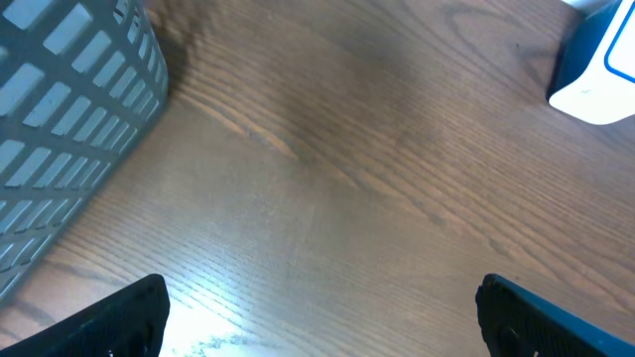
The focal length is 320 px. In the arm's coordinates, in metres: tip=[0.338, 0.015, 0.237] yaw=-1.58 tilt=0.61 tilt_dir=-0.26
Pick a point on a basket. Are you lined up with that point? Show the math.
Basket: at (68, 109)
Going straight down, the gripper lands at: (276, 242)
Gap right in the picture ≈ -0.127 m
Gap up in the picture ≈ 0.083 m
Picture right, in the arm's axes = (cos(yaw), sin(yaw)) = (cos(-1.58), sin(-1.58)) = (-0.009, -1.000)
Picture up, in the arm's axes = (-sin(yaw), cos(yaw)) = (1.000, -0.009)
Move = gap right × picture right + gap up × picture up = -0.127 × (-0.009, -1.000) + 0.083 × (1.000, -0.009) = (0.084, 0.126) m
Target = tip + move = (0.338, 0.015) + (0.084, 0.126) = (0.422, 0.141) m
Distance to move = √(0.084² + 0.126²) = 0.151 m
Lined up (within 0.02 m)? 0.151 ≥ 0.02, so no
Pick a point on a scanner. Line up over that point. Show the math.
Scanner: at (600, 68)
Going straight down, the gripper lands at: (276, 242)
Gap right in the picture ≈ 0.338 m
Gap up in the picture ≈ 0.188 m
Picture right, in the arm's axes = (cos(yaw), sin(yaw)) = (cos(-1.58), sin(-1.58)) = (-0.009, -1.000)
Picture up, in the arm's axes = (-sin(yaw), cos(yaw)) = (1.000, -0.009)
Move = gap right × picture right + gap up × picture up = 0.338 × (-0.009, -1.000) + 0.188 × (1.000, -0.009) = (0.185, -0.340) m
Target = tip + move = (0.338, 0.015) + (0.185, -0.340) = (0.523, -0.325) m
Distance to move = √(0.185² + (-0.340)²) = 0.387 m
Lined up before moving (within 0.02 m)? 0.387 ≥ 0.02, so no
